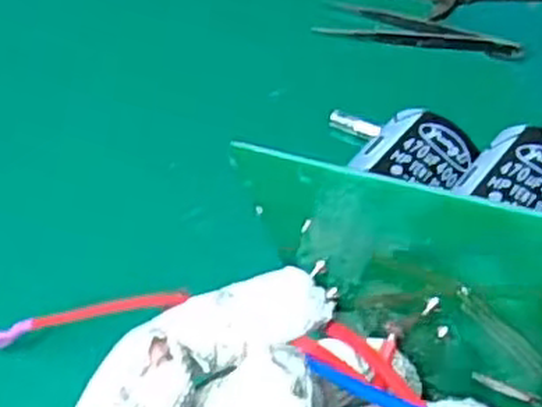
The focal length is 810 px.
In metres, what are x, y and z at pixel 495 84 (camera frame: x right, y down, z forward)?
(0.119, -0.063, 0.424)

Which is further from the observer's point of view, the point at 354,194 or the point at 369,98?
the point at 369,98

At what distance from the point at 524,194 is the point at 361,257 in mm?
51

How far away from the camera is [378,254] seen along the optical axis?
8.62 inches

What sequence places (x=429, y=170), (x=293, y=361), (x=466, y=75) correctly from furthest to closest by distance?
(x=466, y=75), (x=429, y=170), (x=293, y=361)

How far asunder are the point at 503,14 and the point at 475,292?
282 mm

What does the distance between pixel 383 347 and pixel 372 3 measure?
29.2 centimetres

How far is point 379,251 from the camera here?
21.9 centimetres

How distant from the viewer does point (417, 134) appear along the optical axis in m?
0.219

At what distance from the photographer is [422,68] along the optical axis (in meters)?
0.429

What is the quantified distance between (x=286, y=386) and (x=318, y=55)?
0.999 ft

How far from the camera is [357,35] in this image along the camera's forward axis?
44.4 cm

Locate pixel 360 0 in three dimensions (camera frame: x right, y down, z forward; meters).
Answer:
(0.050, -0.113, 0.457)

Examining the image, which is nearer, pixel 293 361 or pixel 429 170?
pixel 293 361

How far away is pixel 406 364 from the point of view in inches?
8.20

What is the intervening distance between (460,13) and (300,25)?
0.291 ft

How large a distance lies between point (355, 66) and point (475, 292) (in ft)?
0.823

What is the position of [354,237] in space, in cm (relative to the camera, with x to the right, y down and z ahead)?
(2.3, 0.9, 22.0)

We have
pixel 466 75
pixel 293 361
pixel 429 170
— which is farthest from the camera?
pixel 466 75

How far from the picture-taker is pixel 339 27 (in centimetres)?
44.8

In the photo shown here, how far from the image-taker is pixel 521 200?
0.612ft

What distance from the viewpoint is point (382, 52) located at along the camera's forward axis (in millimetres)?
438

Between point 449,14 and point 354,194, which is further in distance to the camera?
point 449,14
